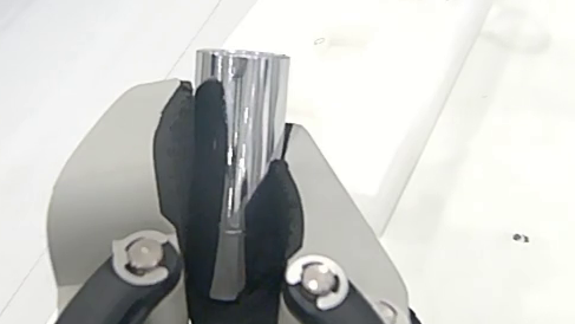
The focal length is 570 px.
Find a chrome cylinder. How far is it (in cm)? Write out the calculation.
Position in the image: (252, 81)
Opposite edges: (230, 299), (242, 51)
Apparent size = √((242 − 230)² + (299 − 51)²) = 248 px
Real size ≈ 5.2 cm
Distance from the camera = focal length × real size ÷ apparent size = 570 × 5.2 ÷ 248 = 12.0 cm
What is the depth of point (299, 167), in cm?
11.6
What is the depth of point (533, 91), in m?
0.44
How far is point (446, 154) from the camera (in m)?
0.43
